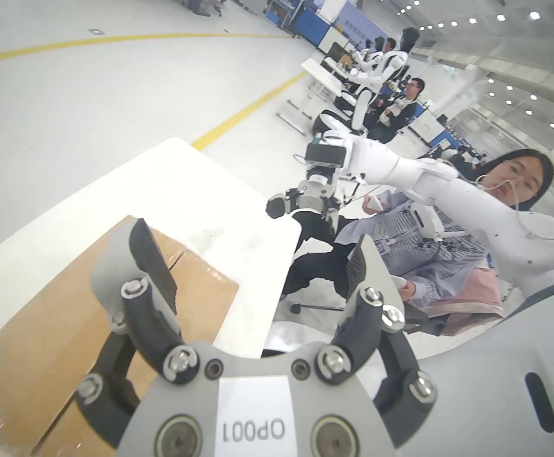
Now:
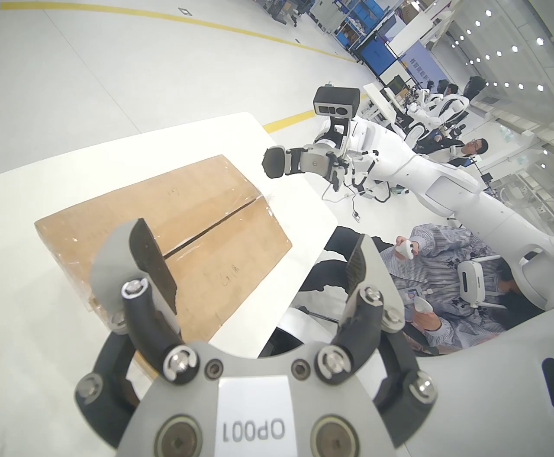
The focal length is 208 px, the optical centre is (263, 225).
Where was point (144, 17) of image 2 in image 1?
[53, 52]
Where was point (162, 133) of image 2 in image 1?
[73, 200]
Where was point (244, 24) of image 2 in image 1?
[165, 28]
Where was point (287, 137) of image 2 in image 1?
[238, 136]
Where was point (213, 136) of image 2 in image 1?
[136, 182]
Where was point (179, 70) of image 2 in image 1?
[104, 98]
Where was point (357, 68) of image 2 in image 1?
[294, 44]
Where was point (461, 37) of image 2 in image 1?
out of view
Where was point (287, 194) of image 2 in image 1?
[238, 217]
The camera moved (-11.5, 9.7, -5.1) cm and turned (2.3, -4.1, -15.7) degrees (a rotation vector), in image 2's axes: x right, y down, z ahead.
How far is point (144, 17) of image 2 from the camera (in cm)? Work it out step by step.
In image 1: (53, 52)
Lens distortion: too large to triangulate
Depth: about 169.0 cm
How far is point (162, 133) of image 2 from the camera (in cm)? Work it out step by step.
In image 1: (73, 200)
Lens distortion: too large to triangulate
Depth: about 55.7 cm
